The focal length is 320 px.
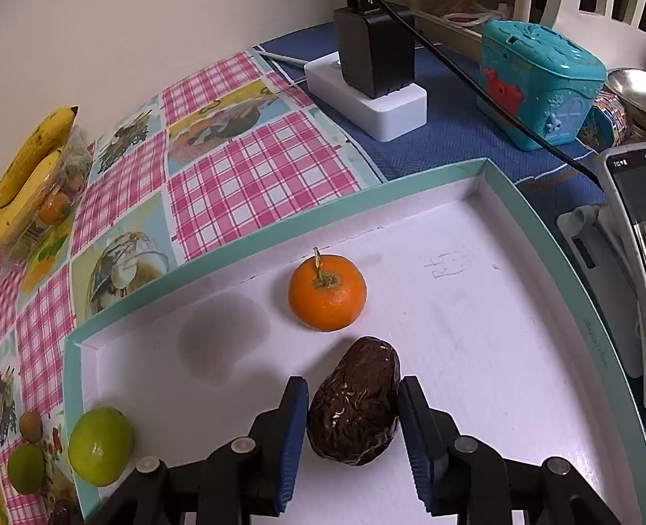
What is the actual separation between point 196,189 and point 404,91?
16.3 cm

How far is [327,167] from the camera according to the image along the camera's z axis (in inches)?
7.86

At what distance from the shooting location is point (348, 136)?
21.2 centimetres

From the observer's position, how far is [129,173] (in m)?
0.261

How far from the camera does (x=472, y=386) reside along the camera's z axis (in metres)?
0.124

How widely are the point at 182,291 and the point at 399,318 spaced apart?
119 mm

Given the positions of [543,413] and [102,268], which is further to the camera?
[102,268]

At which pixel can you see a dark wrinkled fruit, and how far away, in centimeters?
(354,410), 10.3 centimeters

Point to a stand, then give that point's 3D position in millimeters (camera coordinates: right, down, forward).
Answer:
[608, 281], at (165, 4, 129)

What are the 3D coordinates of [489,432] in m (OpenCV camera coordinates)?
(0.074, 0.074, 0.112)

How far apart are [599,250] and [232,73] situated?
15.45 inches

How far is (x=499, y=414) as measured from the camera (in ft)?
0.376

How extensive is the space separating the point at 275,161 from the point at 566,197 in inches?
7.81

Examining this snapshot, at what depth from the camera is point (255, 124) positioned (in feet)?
0.776

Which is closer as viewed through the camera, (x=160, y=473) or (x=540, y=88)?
(x=160, y=473)

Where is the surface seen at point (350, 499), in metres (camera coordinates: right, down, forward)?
(0.010, 0.103, 0.111)

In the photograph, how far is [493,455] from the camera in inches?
2.38

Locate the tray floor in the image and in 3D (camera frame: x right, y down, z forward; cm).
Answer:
(481, 322), at (7.6, 2.7, 13.7)

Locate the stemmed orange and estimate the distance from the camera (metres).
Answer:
(326, 292), 0.131 metres

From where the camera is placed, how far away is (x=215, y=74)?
0.329 m

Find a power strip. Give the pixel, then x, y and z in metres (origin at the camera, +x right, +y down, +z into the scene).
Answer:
(369, 104), at (0.030, -0.110, 0.198)

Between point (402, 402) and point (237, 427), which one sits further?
point (237, 427)
